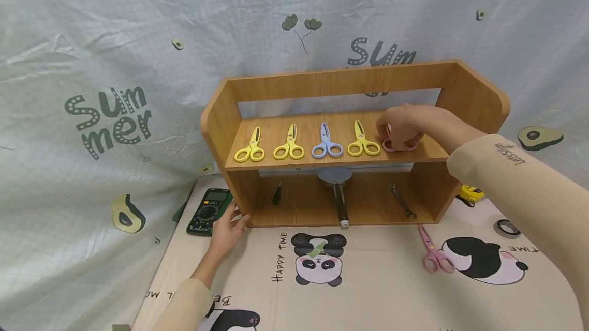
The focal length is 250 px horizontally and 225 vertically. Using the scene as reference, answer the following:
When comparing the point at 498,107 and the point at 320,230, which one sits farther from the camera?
the point at 320,230

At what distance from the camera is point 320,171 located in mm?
773

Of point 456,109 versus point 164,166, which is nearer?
point 456,109

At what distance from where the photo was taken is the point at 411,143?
0.489 metres

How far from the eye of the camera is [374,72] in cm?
53.2

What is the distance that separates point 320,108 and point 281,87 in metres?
0.133

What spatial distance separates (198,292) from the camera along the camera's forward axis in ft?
1.420

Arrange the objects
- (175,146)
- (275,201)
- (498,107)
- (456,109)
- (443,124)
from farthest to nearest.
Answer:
(275,201)
(175,146)
(456,109)
(498,107)
(443,124)

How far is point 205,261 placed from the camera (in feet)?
1.646

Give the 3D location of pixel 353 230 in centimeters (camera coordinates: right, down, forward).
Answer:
(15.4, 18.9, 64.5)

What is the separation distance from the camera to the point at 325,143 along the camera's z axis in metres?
0.514

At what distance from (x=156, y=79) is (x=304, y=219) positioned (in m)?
0.494

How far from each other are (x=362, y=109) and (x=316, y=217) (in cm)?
33.2

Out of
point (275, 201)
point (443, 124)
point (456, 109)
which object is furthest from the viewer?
point (275, 201)

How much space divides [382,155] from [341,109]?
20.1cm

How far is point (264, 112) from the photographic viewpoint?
62.8 cm

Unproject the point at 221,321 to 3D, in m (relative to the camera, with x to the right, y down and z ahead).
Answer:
(-0.152, 0.360, 0.509)

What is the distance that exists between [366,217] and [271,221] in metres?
0.254

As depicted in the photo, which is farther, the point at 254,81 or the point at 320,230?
the point at 320,230

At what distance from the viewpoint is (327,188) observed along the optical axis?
0.726m

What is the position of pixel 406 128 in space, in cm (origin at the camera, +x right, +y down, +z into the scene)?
(17.1, -6.4, 38.3)

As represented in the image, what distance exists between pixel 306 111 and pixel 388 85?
208 mm

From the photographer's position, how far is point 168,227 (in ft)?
2.160
